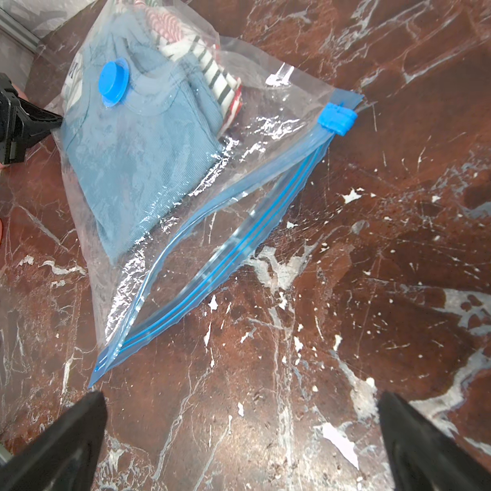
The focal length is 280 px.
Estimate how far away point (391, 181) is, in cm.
19.7
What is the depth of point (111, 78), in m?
0.307
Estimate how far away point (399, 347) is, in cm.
17.4
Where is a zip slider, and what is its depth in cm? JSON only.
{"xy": [336, 118], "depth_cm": 20.0}
